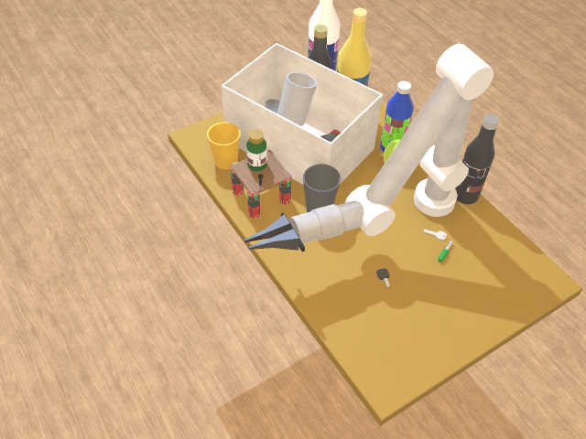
* **point <472, 58> distance from lens:** 1.14 m
* **distance from camera to the mug at <297, 97>:** 1.42 m
* **direct distance the mug at <297, 97>–point <11, 416>:** 1.34 m
